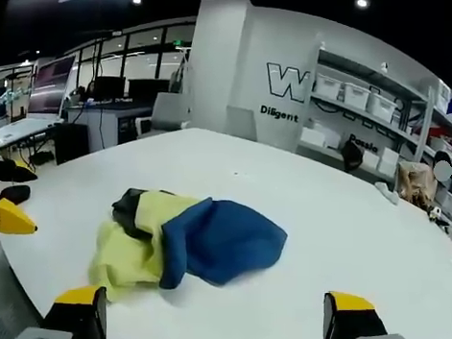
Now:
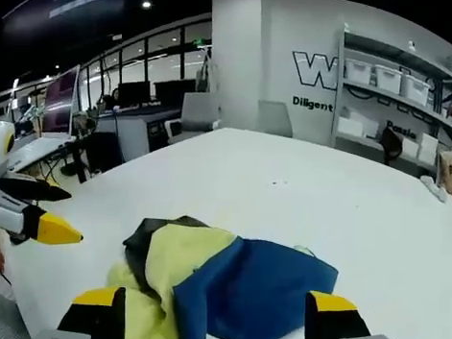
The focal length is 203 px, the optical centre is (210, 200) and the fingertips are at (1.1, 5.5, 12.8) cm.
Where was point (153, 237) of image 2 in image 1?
[141, 197]
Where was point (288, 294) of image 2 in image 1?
[247, 242]
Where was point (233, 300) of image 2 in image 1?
[203, 244]
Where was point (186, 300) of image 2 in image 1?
[172, 232]
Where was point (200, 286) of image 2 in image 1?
[182, 224]
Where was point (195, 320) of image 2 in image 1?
[178, 248]
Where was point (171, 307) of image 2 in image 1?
[159, 241]
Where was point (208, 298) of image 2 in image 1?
[186, 238]
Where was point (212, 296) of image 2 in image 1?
[188, 239]
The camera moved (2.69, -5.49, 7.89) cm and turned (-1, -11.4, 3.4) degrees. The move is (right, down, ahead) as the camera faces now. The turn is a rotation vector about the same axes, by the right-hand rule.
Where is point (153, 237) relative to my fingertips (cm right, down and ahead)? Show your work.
Same point in image 1: (141, 197)
Lens distortion: small
Corrected for the turn = (141, 197) rotated by (1, 11.4, -3.4) degrees = (184, 196)
Disparity in y = 196 − 237 = -41 px
Pixels from centre = 196 − 200 = -4 px
Depth = (focal length × move down − pixels from centre × move ahead) ÷ disparity = (203 × (-5.49) − (-4) × 7.89) ÷ (-41) = (-1114.47 − (-31.56)) ÷ (-41) = -1082.91 ÷ (-41) = 26.4 cm
Right of the camera ≈ -7.7 cm
Down from the camera ≈ 5.1 cm
Offset = (right, down, depth) − fingertips = (-7.7, 5.1, 26.4) − (1.1, 5.5, 12.8) = (-8.8, -0.4, 13.6) cm
Between the fingers? no
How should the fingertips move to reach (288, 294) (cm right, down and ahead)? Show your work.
Same point in image 1: (247, 242)
Lens distortion: too large to triangulate
Depth ≈ 19.9 cm
Right of the camera ≈ 8.8 cm
Down from the camera ≈ 10.6 cm
Offset = (right, down, depth) − fingertips = (8.8, 10.6, 19.9) − (1.1, 5.5, 12.8) = (7.7, 5.1, 7.1) cm
Between the fingers? no
